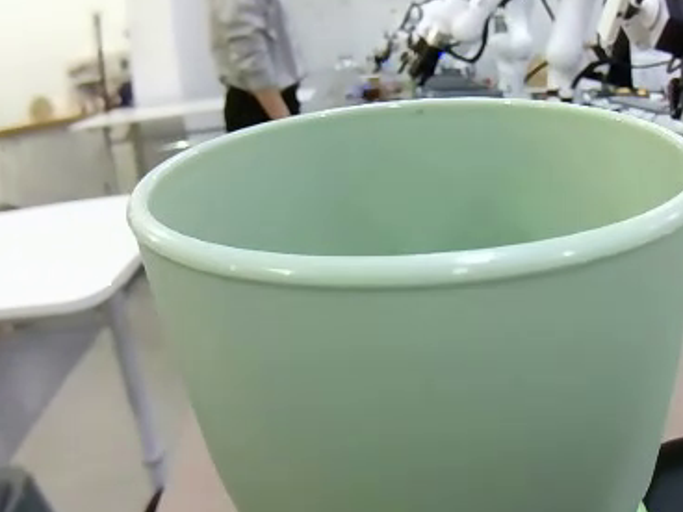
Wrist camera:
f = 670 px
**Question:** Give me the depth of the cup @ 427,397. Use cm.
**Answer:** 6.5 cm

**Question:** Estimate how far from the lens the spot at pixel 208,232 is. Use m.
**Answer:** 0.109 m

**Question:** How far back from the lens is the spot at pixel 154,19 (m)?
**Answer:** 3.341 m

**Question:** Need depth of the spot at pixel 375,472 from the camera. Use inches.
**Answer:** 2.8 in

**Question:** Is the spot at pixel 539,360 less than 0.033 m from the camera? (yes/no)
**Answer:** no

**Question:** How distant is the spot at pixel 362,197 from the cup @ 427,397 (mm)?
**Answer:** 69 mm

